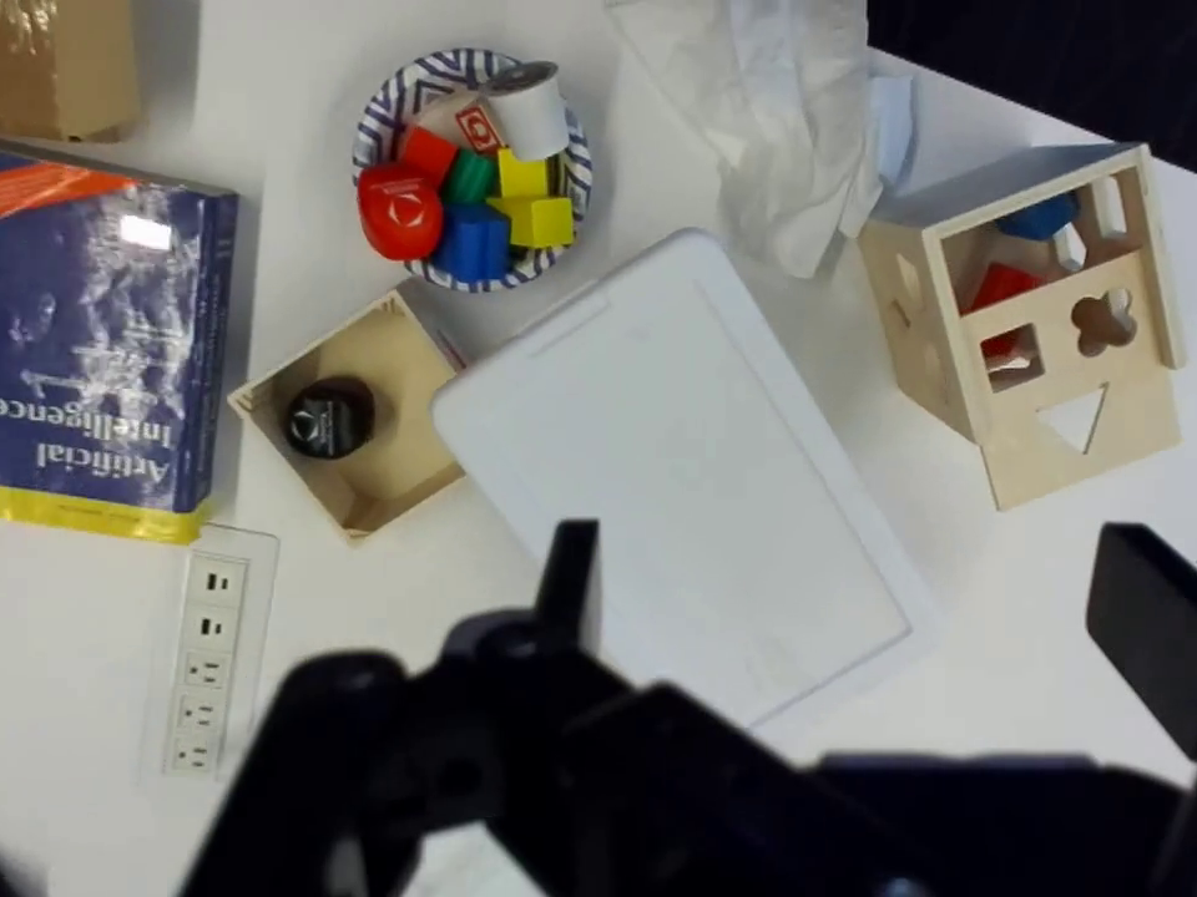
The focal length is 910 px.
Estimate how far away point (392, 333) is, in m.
0.64
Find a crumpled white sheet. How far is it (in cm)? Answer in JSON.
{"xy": [784, 125], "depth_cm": 61.2}
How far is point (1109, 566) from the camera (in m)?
0.15
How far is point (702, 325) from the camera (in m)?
0.55
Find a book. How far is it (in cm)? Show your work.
Position in the image: (44, 336)
Edges: (31, 523), (66, 154)
Span in the image = sqrt((66 - 31)**2 + (523 - 154)**2) = 371 px
Real span ~ 24.4 cm
Depth = focal length * real span / span in the image = 910 * 24.4 / 371 = 59.8 cm
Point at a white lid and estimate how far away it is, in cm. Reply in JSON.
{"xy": [678, 474], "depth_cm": 57.3}
